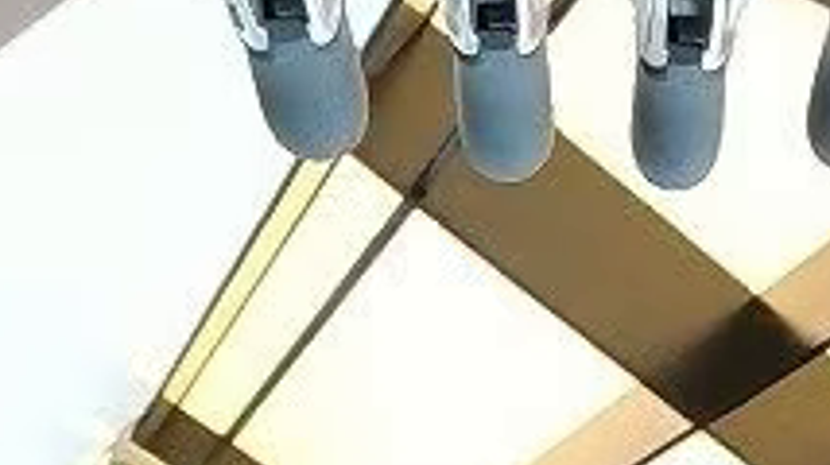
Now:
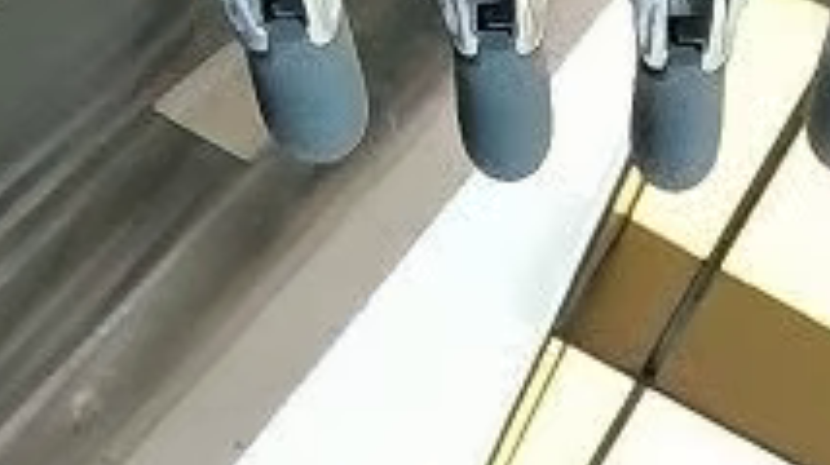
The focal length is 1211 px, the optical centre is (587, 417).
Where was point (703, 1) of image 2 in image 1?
on the gripper
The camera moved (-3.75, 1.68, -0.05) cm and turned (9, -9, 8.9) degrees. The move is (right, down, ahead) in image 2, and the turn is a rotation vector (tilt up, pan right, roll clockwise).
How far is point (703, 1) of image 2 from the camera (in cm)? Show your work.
Match in image 1: it moves with the camera, so can't triangulate
Depth by eye ≈ 15.7 cm
